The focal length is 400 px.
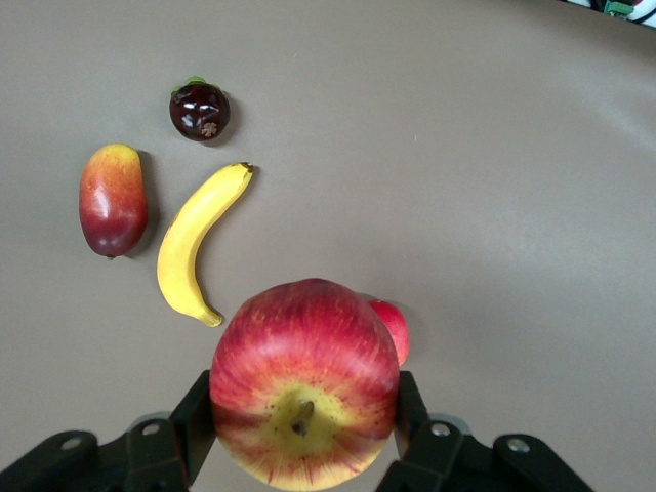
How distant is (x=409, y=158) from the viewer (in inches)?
17.72

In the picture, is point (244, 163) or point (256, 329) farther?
point (244, 163)

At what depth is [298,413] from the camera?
0.438 feet

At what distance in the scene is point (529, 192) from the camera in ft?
1.487

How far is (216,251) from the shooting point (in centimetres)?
46.7

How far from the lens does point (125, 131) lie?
0.450 m

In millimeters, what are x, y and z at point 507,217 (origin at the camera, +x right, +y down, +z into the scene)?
(204, -38, 457)

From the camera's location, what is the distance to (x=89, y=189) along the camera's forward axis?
406 mm

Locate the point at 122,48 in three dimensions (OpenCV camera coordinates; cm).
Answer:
(-23.2, -22.5, 43.8)

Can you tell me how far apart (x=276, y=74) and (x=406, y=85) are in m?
0.145

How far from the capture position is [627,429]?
487mm

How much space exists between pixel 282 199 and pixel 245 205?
0.043m

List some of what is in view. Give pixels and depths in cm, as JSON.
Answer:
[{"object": "apple", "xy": [303, 355], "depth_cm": 13.0}, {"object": "yellow banana", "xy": [194, 242], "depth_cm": 43.2}]

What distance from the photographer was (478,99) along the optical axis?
0.441 metres

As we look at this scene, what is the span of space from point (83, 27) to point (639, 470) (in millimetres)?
841

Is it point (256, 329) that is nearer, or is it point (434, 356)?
point (256, 329)

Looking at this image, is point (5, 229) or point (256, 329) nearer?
point (256, 329)

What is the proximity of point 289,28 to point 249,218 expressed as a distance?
0.706 feet
